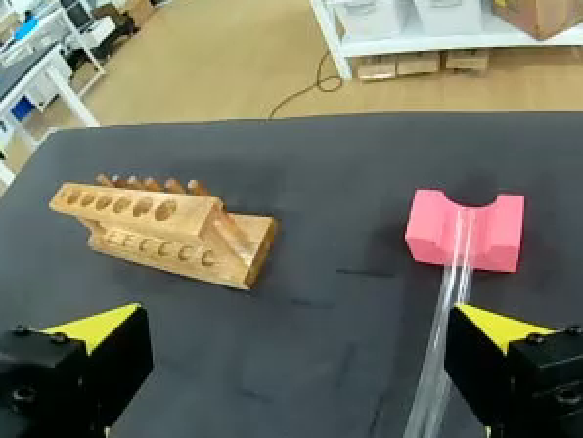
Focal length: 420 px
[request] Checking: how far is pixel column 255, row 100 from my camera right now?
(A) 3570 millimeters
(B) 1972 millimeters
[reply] B
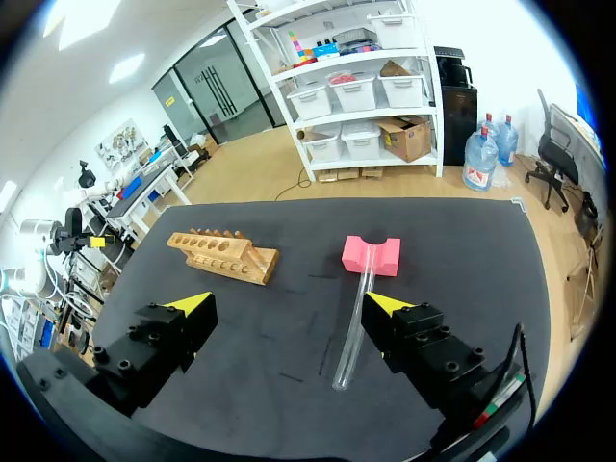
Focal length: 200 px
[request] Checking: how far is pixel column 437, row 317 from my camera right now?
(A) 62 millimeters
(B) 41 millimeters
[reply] A
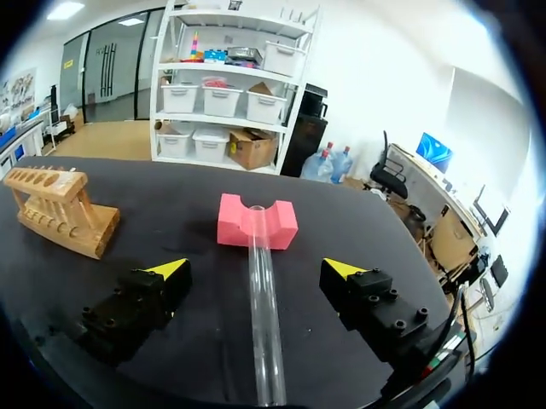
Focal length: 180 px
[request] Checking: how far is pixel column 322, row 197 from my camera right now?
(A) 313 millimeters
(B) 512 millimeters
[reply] A
